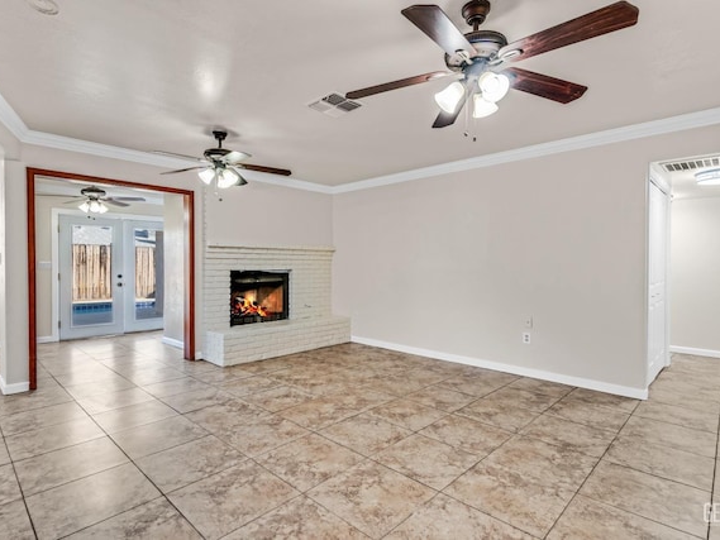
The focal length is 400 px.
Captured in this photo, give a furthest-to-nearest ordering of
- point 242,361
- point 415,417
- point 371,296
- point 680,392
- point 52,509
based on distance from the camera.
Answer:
point 371,296, point 242,361, point 680,392, point 415,417, point 52,509

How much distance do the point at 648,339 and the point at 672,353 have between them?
8.38ft

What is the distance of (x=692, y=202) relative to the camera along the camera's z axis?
5.82m

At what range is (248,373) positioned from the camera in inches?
178

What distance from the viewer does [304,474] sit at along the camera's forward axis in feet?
7.88

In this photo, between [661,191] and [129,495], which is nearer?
[129,495]

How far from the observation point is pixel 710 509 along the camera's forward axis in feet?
7.07

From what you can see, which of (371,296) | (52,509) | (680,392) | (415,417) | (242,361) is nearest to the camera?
(52,509)

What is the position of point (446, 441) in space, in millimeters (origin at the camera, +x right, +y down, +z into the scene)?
(612, 1231, 2876)

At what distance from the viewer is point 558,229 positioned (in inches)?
169

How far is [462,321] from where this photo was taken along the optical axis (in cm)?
505

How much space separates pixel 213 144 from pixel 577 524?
4367 mm

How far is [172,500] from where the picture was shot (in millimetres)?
2118

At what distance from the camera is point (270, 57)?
2.48m

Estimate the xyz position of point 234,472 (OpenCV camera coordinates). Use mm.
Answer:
(-768, 1236, 2415)

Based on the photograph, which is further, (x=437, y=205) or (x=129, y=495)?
(x=437, y=205)

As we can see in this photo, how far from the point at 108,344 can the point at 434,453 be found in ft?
18.4

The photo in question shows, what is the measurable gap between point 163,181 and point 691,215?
7161mm

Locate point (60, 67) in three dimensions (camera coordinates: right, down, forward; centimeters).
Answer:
(-197, -133, 255)

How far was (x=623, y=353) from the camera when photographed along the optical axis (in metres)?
3.91

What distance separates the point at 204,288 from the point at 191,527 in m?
3.56

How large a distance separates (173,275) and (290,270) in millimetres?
1735

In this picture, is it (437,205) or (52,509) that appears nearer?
(52,509)
